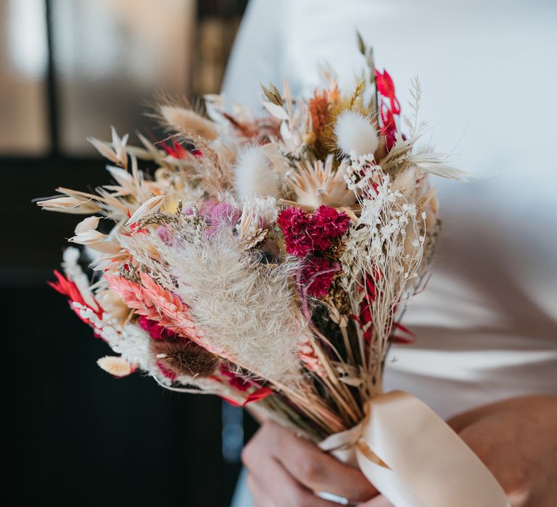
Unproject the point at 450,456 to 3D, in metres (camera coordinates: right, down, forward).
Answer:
(0.15, 0.17, 0.47)

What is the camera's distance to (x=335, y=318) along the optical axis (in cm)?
43

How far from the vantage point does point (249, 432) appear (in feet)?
5.41

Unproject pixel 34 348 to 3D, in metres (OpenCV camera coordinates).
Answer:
(-0.57, 0.22, 1.28)

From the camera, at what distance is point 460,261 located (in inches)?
24.7

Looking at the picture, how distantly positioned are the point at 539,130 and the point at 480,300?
0.20 metres

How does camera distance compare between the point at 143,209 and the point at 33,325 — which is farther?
the point at 33,325

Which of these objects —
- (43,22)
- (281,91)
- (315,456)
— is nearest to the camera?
(315,456)

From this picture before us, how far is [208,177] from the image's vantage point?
43cm

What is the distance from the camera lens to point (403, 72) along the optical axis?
0.66 meters

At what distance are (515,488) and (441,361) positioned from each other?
0.66 feet

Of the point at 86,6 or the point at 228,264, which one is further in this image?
the point at 86,6

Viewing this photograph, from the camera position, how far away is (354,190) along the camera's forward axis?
0.38 meters

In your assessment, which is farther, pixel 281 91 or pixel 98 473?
pixel 98 473

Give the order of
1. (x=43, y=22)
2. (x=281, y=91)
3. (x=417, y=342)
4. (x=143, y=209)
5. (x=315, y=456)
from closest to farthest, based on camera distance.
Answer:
(x=143, y=209), (x=315, y=456), (x=417, y=342), (x=281, y=91), (x=43, y=22)

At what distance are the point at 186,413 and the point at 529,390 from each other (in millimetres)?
1041

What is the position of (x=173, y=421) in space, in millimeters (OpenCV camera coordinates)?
(-283, 454, 1479)

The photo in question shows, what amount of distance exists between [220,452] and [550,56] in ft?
4.41

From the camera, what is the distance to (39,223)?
51.8 inches

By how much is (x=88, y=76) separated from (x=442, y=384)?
3.73 ft

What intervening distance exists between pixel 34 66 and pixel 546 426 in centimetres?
129

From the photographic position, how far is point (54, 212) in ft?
4.25

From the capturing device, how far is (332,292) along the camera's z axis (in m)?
0.41
